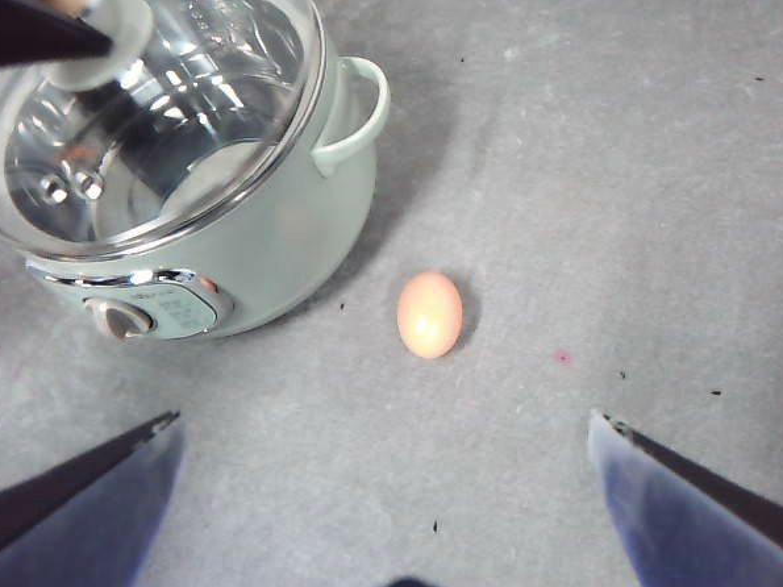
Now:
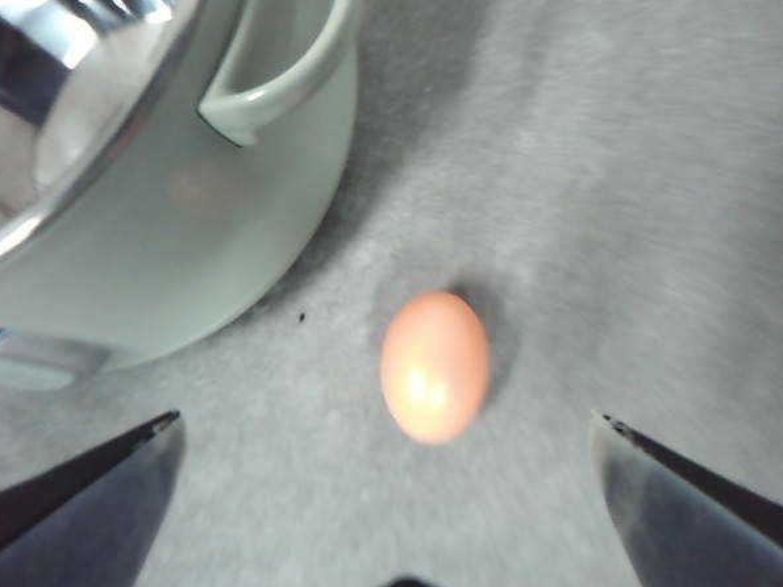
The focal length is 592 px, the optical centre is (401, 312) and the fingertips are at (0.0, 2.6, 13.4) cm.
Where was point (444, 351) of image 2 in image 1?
[436, 302]
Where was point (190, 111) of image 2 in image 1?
[306, 154]
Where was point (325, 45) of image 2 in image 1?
[376, 120]
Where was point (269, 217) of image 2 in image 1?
[328, 233]
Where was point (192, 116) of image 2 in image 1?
[306, 157]
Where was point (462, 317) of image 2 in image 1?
[446, 284]
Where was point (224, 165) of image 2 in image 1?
[315, 190]
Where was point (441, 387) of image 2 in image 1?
[435, 320]
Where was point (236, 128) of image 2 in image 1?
[326, 164]
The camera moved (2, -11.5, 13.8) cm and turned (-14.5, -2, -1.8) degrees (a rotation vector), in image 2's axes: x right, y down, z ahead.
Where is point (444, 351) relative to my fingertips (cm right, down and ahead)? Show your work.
Match in image 1: (436, 302)
Lens distortion: small
With the camera's turn undone = (436, 302) rotated by (14.5, 2, 1.8) degrees = (461, 149)
Disparity in y = 149 - 351 = -202 px
Pixels from centre = 149 - 312 = -163 px
Depth = (focal length · move down - pixels from centre · move ahead) / disparity = (592 · (-11.5) - (-163) · 13.8) / (-202) = (-6808 - (-2249.4)) / (-202) = -4558.6 / (-202) = 22.6 cm
Right of the camera = (x - centre x) · depth / focal length = (444 - 401) · 22.6 / 592 = 1.6 cm
Down from the camera = (y - centre y) · depth / focal length = (351 - 312) · 22.6 / 592 = 1.5 cm
From the fingertips = (right, down, depth) - fingertips = (1.6, 1.5, 22.6) - (0.0, 2.6, 13.4) = (1.6, -1.1, 9.2) cm
Would closing now pinch that exact spot? no
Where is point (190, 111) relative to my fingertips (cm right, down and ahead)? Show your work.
Match in image 1: (306, 154)
Lens distortion: small
With the camera's turn undone = (306, 154) rotated by (14.5, 2, 1.8) degrees = (326, -24)
Disparity in x = 326 - 190 = 136 px
Pixels from centre = 326 - 401 = -75 px
Depth = (focal length · move right - pixels from centre · move ahead) / disparity = (592 · 2 - (-75) · 13.8) / 136 = (1184 - (-1035)) / 136 = 2219 / 136 = 16.3 cm
Right of the camera = (x - centre x) · depth / focal length = (190 - 401) · 16.3 / 592 = -5.8 cm
Down from the camera = (y - centre y) · depth / focal length = (111 - 312) · 16.3 / 592 = -5.5 cm
From the fingertips = (right, down, depth) - fingertips = (-5.8, -5.5, 16.3) - (0.0, 2.6, 13.4) = (-5.8, -8.1, 2.9) cm
Would closing now pinch that exact spot? no
